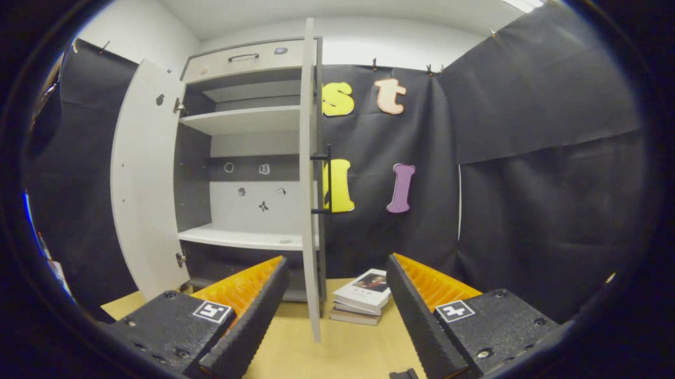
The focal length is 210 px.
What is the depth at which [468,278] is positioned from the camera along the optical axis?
3.027ft

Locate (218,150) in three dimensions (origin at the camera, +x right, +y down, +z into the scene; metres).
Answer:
(-0.518, -0.189, 0.790)

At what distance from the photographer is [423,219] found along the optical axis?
108.0cm

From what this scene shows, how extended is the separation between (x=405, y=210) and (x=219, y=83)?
1.10m

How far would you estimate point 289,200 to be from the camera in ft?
2.68

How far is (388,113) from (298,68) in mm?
669

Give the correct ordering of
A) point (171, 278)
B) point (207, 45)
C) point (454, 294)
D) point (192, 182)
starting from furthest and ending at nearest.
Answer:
point (207, 45) → point (192, 182) → point (171, 278) → point (454, 294)

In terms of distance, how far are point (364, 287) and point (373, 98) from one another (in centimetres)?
109.0

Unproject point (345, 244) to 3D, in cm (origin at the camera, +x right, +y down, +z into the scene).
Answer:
(4.5, 33.0, 106.1)

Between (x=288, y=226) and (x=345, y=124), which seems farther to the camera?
(x=345, y=124)

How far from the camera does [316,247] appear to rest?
56.5 centimetres

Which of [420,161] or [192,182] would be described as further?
[420,161]

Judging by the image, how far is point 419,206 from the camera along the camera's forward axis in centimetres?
108.2

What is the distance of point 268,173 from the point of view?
81.0 cm

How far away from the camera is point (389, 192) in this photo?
3.506 feet

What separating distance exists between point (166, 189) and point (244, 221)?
0.38 m

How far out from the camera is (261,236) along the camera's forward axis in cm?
65.9

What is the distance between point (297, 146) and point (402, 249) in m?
0.83

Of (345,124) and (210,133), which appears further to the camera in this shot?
(345,124)

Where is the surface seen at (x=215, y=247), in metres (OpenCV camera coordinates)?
(-0.556, 0.310, 0.810)

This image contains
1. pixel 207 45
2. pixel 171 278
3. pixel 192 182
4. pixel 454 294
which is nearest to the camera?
pixel 454 294

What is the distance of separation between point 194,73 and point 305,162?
2.165 feet

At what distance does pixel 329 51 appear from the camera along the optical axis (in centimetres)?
115.7
